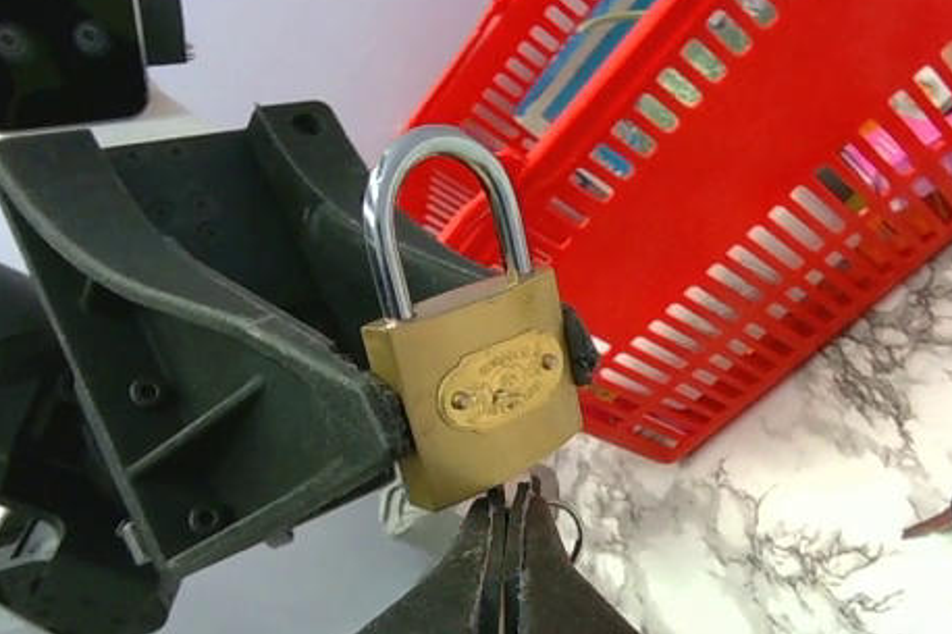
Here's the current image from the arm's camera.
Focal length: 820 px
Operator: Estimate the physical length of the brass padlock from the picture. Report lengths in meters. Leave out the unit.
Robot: 0.059
